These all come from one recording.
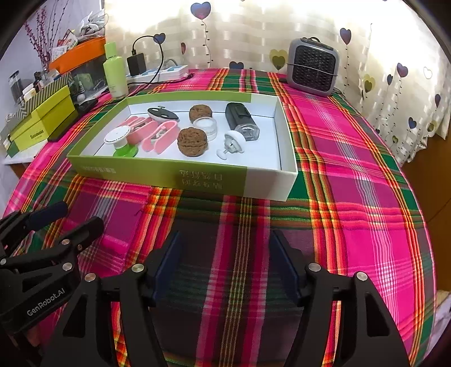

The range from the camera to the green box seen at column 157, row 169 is 5.1 in.
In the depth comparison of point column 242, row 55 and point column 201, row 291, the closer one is point column 201, row 291.
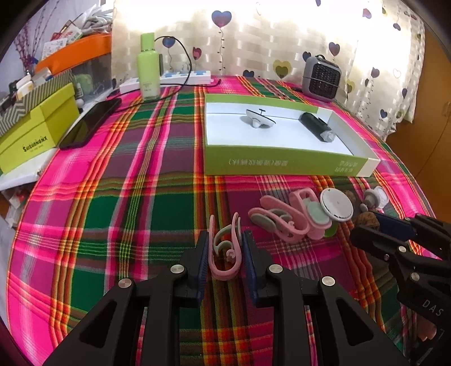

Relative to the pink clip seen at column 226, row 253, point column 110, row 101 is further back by 6.0 in.
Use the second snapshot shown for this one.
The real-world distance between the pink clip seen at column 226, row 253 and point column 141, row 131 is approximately 8.3 in.
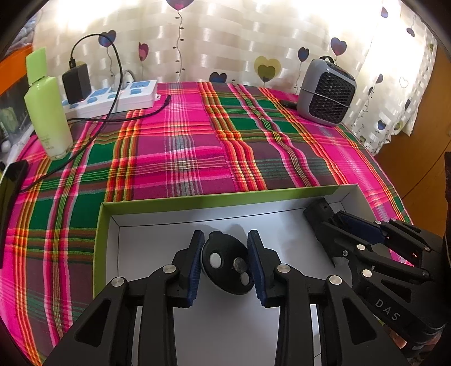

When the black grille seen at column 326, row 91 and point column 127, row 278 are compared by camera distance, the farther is the black grille seen at column 326, row 91.
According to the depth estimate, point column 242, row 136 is 8.5 in from the camera.
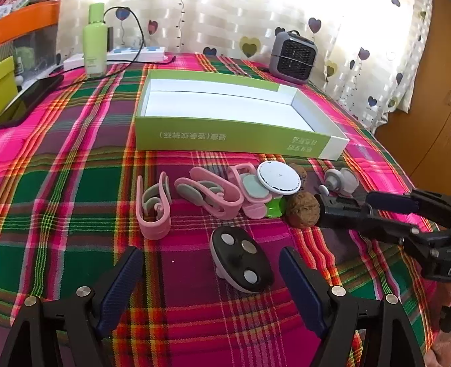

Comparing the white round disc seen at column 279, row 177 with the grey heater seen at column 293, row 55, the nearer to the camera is the white round disc.
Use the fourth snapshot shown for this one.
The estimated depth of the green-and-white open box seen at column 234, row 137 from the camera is 7.4 in.
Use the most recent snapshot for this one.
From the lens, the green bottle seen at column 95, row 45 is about 10.0 in away.
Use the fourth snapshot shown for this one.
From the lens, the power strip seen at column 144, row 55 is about 14.7 in away.
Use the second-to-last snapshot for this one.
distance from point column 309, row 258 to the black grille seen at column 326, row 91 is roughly 11.3 in
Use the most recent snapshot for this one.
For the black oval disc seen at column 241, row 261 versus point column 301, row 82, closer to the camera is the black oval disc seen at column 241, row 261.
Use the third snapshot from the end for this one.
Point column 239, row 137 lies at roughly 8.6 in from the camera.
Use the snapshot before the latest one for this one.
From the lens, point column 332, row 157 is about 9.3 in away.
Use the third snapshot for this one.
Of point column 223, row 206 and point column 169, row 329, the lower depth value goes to point column 169, row 329.
